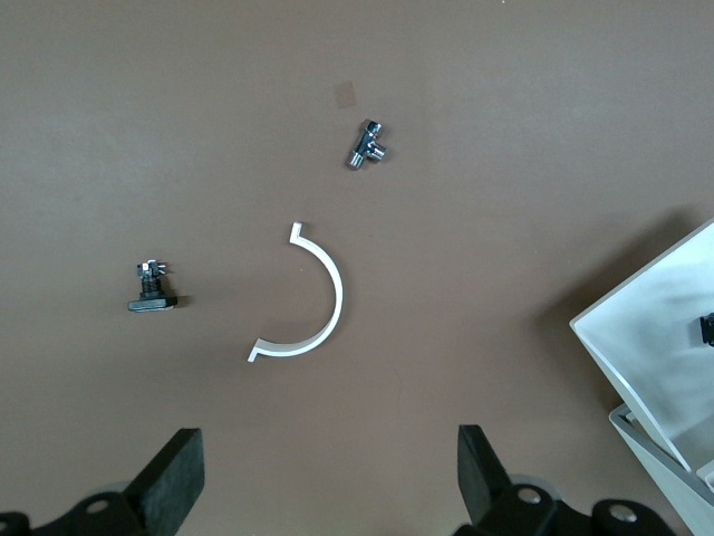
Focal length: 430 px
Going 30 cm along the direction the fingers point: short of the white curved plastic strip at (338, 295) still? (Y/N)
Y.
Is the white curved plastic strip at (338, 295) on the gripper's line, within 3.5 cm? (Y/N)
Y.
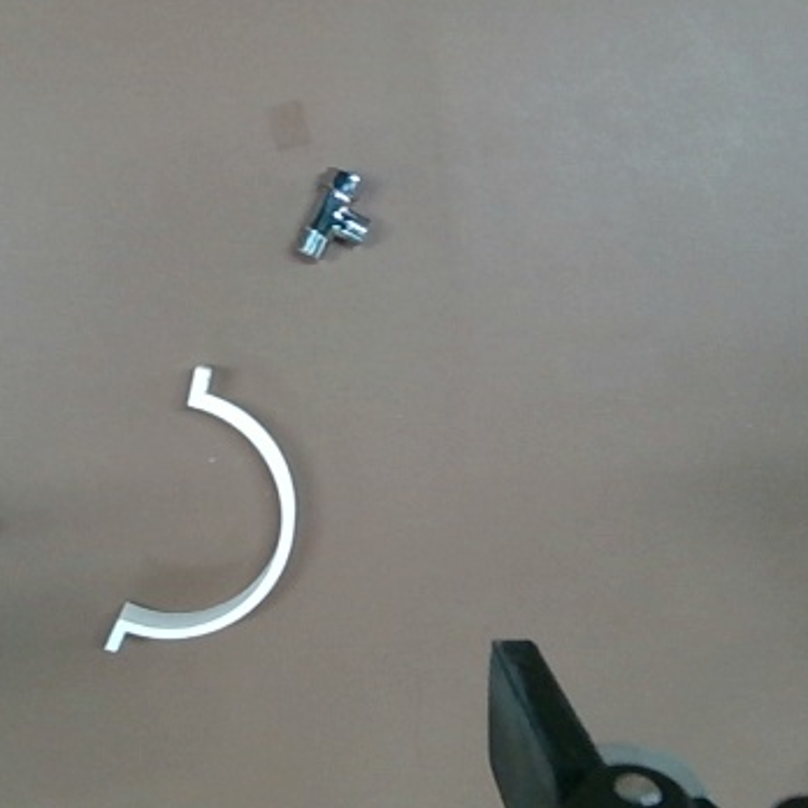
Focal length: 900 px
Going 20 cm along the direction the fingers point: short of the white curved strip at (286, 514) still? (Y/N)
Y.
